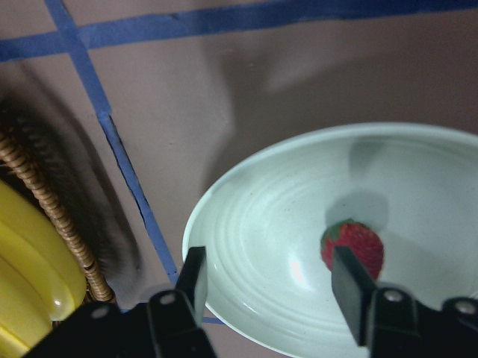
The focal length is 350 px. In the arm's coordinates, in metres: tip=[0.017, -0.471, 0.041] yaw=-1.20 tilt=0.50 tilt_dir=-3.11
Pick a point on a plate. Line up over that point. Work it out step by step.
Plate: pixel (254, 223)
Going straight down, the gripper lands at: (279, 207)
Gap right in the picture ≈ -0.014 m
Gap up in the picture ≈ -0.014 m
Picture right, in the arm's axes = (cos(yaw), sin(yaw)) = (cos(-1.20), sin(-1.20)) = (0.362, -0.932)
Picture up, in the arm's axes = (-sin(yaw), cos(yaw)) = (0.932, 0.362)
Move = gap right × picture right + gap up × picture up = -0.014 × (0.362, -0.932) + (-0.014) × (0.932, 0.362) = (-0.018, 0.008) m
Goal = tip + move = (0.017, -0.471) + (-0.018, 0.008) = (-0.001, -0.463) m
Length of the move = √((-0.018)² + 0.008²) = 0.01970 m
Lined up before the move (within 0.02 m)? 0.01970 < 0.02, so yes
